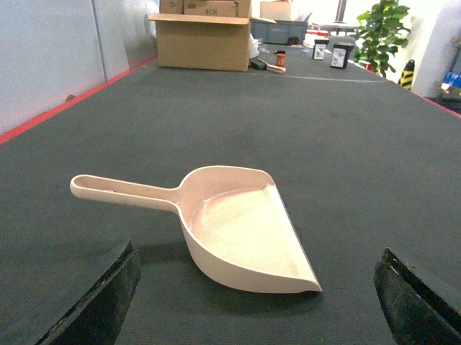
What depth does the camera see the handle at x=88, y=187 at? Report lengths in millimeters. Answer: 354
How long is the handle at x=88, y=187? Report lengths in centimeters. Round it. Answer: 13
